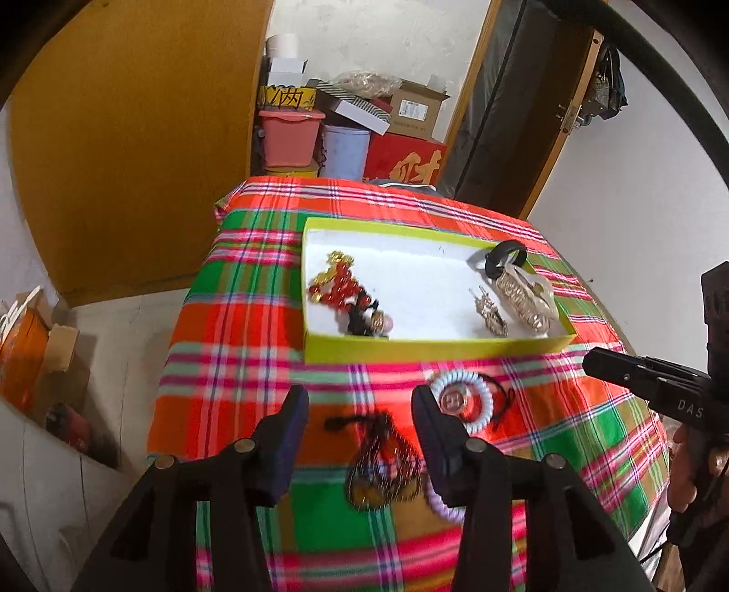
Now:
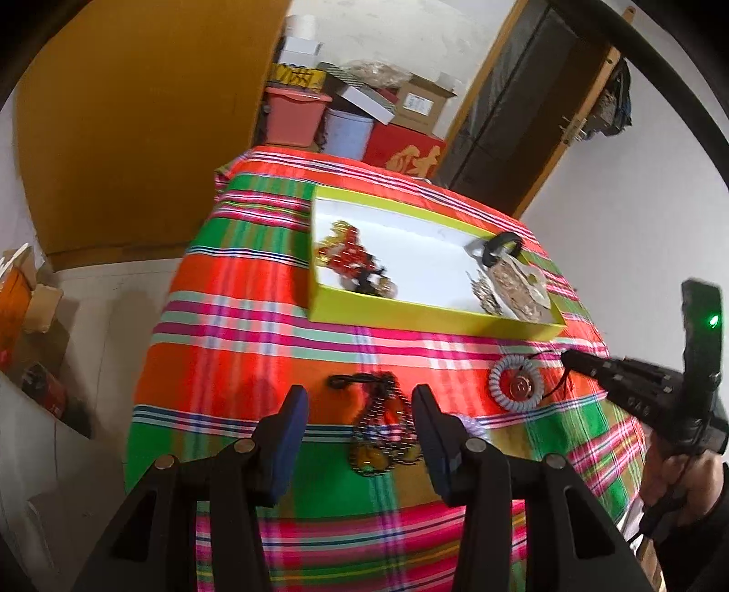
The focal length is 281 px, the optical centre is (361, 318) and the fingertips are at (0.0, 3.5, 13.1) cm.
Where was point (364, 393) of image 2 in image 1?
[361, 433]
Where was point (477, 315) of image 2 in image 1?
[476, 341]
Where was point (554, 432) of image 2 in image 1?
[566, 449]
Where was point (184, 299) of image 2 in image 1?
[184, 351]
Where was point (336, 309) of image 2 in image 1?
[331, 349]
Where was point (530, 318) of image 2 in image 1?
[538, 332]
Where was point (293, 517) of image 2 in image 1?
[294, 550]
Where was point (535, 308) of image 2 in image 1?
[543, 319]
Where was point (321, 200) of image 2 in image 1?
[314, 232]
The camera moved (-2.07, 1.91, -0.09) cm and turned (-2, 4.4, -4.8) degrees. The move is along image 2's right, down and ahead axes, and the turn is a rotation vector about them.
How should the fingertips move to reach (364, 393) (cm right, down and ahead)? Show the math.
In image 1: (361, 433)
Lens distortion: small
Corrected for the turn = (361, 433) rotated by (2, -4.4, 4.8) degrees = (330, 421)
Disparity in x = 330 − 364 = -34 px
Pixels from centre = 330 − 361 = -31 px
Depth = (focal length × move right − pixels from centre × move ahead) ÷ disparity = (281 × (-2.07) − (-31) × (-0.09)) ÷ (-34) = (-581.67 − 2.79) ÷ (-34) = -584.46 ÷ (-34) = 17.2 cm
Right of the camera = (x − centre x) × depth ÷ focal length = (364 − 361) × 17.2 ÷ 281 = 0.2 cm
Down from the camera = (y − centre y) × depth ÷ focal length = (393 − 318) × 17.2 ÷ 281 = 4.6 cm
Offset = (right, down, depth) − fingertips = (0.2, 4.6, 17.2) − (0.0, 3.5, 13.1) = (0.2, 1.1, 4.1) cm
Would closing now pinch that exact spot? no
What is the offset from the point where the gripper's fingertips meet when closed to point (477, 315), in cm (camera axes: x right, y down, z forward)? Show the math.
In image 1: (476, 341)
Lens distortion: small
Corrected for the turn = (476, 341) rotated by (2, -4.4, 4.8) degrees = (449, 339)
Disparity in x = 449 − 477 = -28 px
Pixels from centre = 449 − 361 = 88 px
Depth = (focal length × move right − pixels from centre × move ahead) ÷ disparity = (281 × (-2.07) − 88 × (-0.09)) ÷ (-28) = (-581.67 − (-7.92)) ÷ (-28) = -573.75 ÷ (-28) = 20.5 cm
Right of the camera ≈ 9.0 cm
Down from the camera ≈ -0.2 cm
Offset = (right, down, depth) − fingertips = (9.0, -0.2, 20.5) − (0.0, 3.5, 13.1) = (9.0, -3.7, 7.4) cm
Would closing now pinch that exact spot? no
